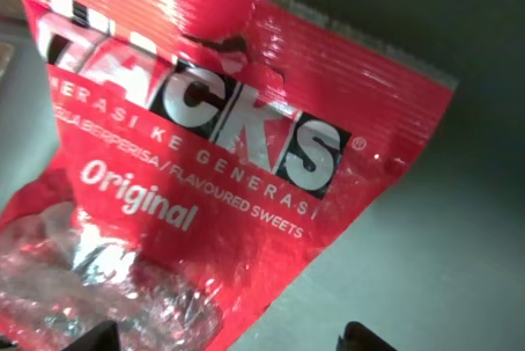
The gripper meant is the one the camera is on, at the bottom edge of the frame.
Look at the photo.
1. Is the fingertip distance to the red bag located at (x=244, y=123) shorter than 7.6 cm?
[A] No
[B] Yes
[B] Yes
